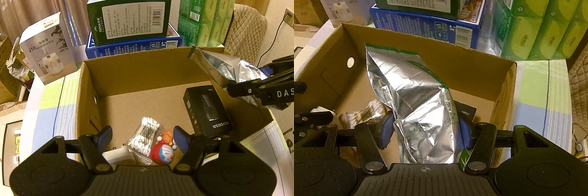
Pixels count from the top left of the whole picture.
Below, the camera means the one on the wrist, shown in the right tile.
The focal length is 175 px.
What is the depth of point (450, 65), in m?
0.297
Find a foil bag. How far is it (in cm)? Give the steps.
Location: (417, 106)
Edges: (392, 110), (448, 89)
Size in the image = sqrt((448 - 392)^2 + (110 - 89)^2) = 60 px
Physical size: about 4.6 cm
Depth = focal length * physical size / size in the image = 175 * 4.6 / 60 = 13.4 cm
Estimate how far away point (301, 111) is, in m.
0.265
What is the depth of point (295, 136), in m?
0.119
